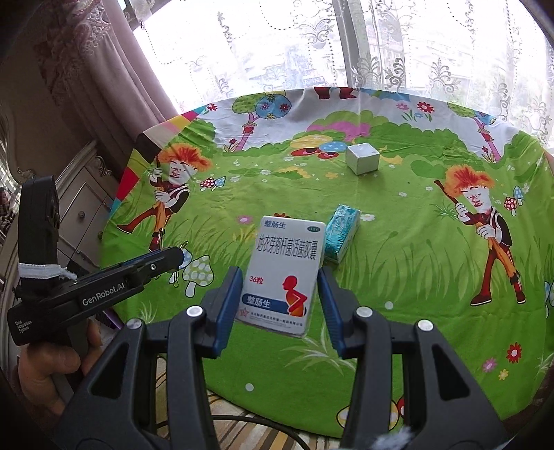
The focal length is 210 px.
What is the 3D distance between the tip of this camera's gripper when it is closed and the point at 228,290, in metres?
0.05

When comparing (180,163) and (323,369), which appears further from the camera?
(180,163)

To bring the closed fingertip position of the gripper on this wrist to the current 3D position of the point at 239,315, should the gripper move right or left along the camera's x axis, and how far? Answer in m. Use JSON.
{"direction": "left", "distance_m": 0.023}

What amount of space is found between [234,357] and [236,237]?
0.17 meters

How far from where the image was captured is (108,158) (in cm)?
55.1

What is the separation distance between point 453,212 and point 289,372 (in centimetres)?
30.7

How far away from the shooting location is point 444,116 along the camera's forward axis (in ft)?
1.13

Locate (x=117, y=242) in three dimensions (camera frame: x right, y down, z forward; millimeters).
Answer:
(-319, 54, 326)

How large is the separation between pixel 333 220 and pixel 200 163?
34.9cm

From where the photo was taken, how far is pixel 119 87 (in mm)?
383

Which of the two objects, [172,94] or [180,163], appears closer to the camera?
[180,163]

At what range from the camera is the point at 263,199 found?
35.0 cm

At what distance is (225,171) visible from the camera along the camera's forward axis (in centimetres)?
43.5

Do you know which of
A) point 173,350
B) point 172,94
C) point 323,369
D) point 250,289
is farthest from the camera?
point 172,94

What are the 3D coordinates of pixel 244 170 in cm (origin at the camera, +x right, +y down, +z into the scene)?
(-7.3, -8.8, 41.8)

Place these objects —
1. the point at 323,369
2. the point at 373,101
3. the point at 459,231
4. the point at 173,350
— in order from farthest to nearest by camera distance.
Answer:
the point at 373,101
the point at 459,231
the point at 323,369
the point at 173,350

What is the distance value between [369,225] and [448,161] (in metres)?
0.23

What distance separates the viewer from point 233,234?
1.038ft

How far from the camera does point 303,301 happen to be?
100 mm

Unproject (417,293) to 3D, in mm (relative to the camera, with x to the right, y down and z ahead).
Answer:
(156, 90, 195)

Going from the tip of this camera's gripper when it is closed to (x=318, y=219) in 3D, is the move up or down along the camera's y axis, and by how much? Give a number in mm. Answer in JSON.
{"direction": "up", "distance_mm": 29}

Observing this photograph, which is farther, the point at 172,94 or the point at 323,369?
the point at 172,94

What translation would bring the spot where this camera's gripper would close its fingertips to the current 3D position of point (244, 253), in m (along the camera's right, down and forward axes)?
(-0.052, 0.017, 0.161)

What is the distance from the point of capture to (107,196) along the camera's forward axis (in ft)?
1.93

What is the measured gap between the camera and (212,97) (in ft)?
2.01

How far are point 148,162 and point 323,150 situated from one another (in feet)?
1.26

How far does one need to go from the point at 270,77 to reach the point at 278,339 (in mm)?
645
